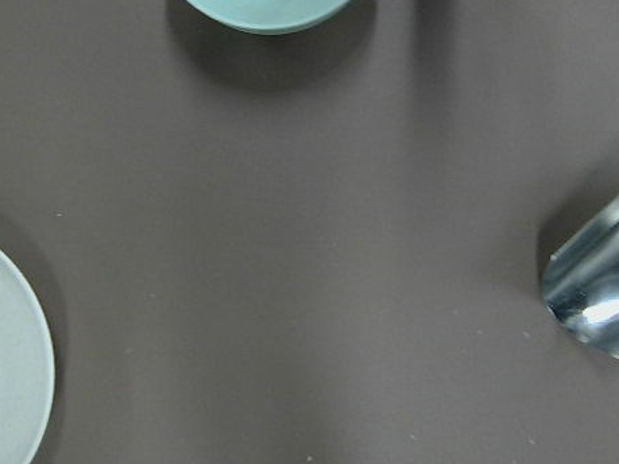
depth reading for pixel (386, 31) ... 15.3 inches
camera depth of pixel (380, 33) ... 15.3 inches
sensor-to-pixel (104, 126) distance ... 15.6 inches
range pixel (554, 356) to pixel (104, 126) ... 12.3 inches
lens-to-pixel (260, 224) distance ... 15.4 inches
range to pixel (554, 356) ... 15.1 inches
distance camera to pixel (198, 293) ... 15.5 inches
